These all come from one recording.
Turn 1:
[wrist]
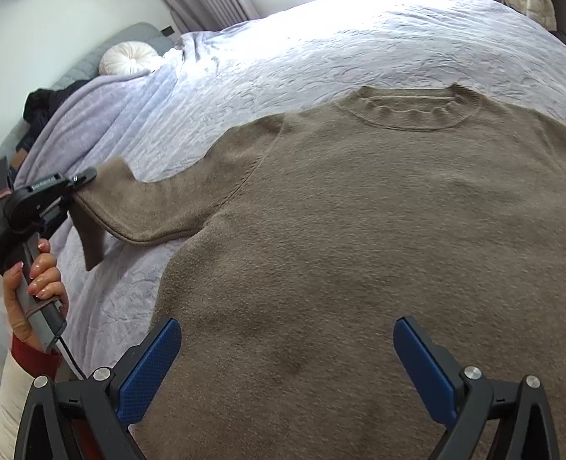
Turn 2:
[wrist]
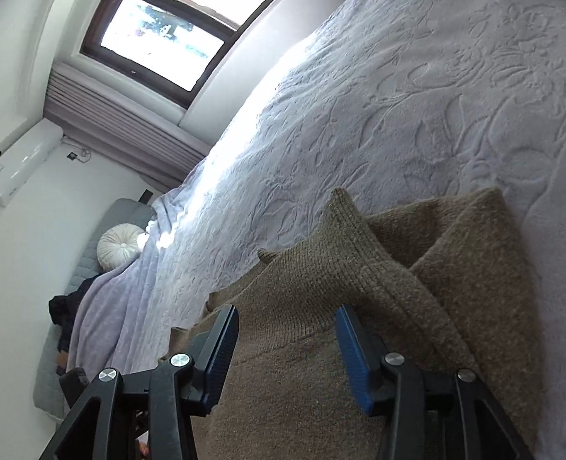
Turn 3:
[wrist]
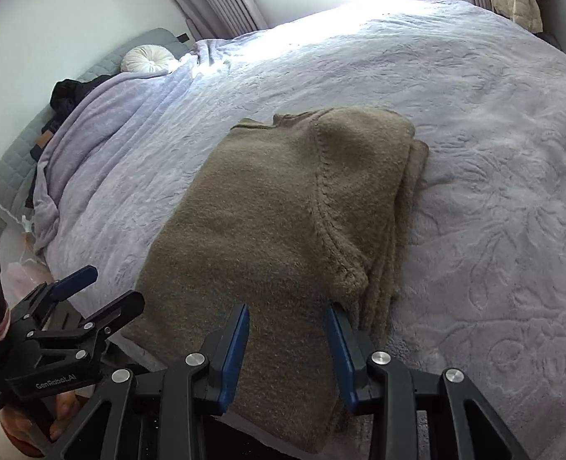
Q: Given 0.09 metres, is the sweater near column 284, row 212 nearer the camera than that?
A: Nope.
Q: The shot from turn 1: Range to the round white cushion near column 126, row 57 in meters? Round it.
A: 0.93
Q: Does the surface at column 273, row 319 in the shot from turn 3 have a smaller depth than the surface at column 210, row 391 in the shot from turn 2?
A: Nope.
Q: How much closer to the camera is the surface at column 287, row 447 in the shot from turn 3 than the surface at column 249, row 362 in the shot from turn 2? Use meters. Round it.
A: 0.05
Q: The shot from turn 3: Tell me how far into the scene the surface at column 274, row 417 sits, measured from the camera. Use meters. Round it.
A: 0.10
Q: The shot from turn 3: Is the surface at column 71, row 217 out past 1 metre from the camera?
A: Nope.
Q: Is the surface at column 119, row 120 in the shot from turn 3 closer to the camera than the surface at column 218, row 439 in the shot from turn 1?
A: Nope.
